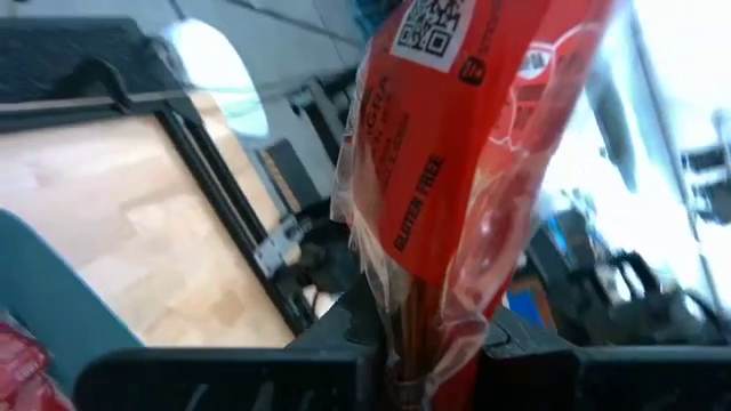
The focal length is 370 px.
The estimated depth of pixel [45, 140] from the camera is 42.1 cm.
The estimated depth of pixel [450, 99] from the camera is 6.8 cm.
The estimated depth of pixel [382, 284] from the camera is 7.6 cm.
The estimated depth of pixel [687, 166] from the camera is 363.1 cm.
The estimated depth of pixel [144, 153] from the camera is 54.6 cm.
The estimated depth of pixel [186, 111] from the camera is 63.7 cm.
